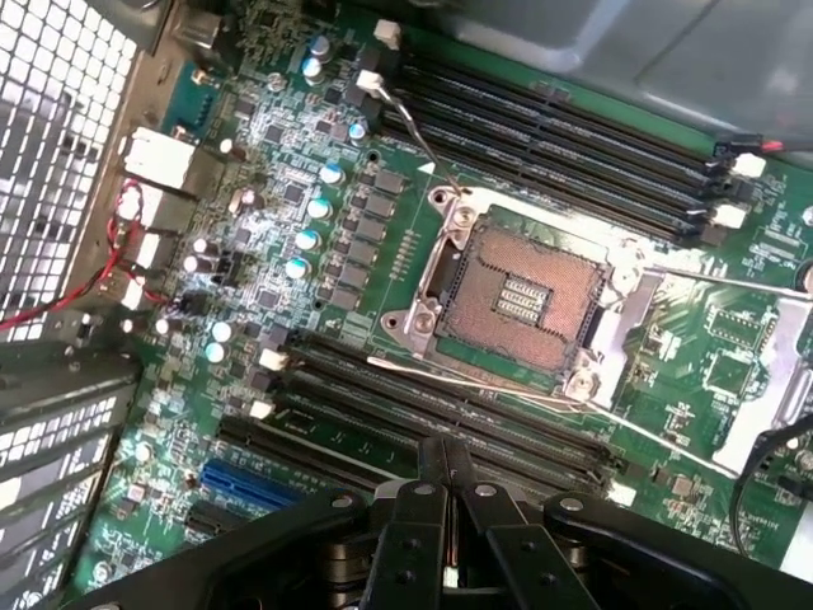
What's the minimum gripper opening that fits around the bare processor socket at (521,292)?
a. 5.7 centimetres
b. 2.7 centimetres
a
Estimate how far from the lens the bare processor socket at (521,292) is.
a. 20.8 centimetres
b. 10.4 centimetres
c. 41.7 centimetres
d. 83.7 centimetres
a
